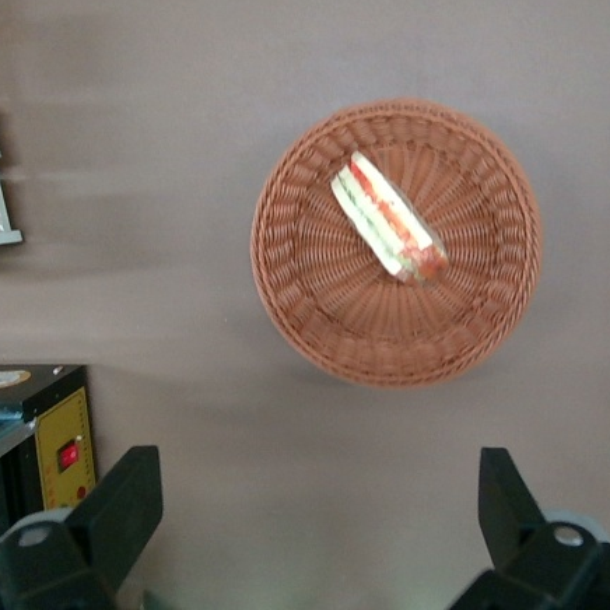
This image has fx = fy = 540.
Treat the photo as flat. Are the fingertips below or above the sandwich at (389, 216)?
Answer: Below.
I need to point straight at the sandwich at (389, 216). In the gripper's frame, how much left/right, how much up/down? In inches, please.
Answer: 1.4in right, then 2.2in up.
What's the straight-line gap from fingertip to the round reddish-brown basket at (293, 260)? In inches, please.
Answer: ~17.3in.
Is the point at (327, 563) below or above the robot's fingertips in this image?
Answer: Below.
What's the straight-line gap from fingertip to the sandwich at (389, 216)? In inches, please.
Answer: ~13.9in.
